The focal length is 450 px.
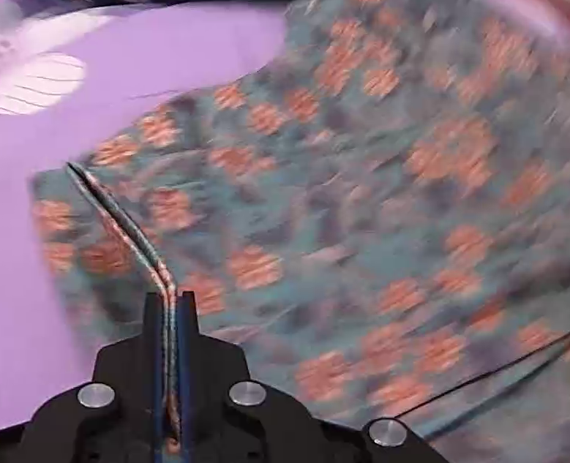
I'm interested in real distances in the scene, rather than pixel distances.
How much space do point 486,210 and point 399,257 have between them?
0.06 metres

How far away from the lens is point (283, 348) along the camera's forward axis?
164 mm

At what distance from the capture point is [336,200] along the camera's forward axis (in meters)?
0.20

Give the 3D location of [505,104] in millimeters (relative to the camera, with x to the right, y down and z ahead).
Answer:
(145, -75, 255)

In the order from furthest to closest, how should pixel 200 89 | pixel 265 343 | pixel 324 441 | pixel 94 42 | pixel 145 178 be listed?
pixel 94 42 > pixel 200 89 > pixel 145 178 > pixel 265 343 > pixel 324 441

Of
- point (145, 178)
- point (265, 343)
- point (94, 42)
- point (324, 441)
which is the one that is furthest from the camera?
point (94, 42)

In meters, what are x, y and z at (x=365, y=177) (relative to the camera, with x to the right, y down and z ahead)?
(0.039, -0.025, 0.211)

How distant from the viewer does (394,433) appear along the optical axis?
74mm

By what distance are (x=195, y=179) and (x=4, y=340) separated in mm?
110

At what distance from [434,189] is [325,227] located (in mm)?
62

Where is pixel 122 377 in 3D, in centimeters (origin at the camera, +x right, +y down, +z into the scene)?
(-3.1, 3.0, 8.3)

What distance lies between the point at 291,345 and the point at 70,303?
86 millimetres

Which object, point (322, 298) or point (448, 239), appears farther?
point (448, 239)

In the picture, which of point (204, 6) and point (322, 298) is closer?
point (322, 298)

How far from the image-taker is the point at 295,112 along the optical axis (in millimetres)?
228

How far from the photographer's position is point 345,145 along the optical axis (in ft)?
0.72

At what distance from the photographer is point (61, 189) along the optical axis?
17.9 cm

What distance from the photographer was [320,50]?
0.25m

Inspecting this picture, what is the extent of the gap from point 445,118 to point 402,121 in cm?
2.8

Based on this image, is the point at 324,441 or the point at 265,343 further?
the point at 265,343

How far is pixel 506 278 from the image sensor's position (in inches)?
7.43

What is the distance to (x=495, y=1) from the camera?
1.106ft

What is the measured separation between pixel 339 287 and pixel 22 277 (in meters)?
0.14
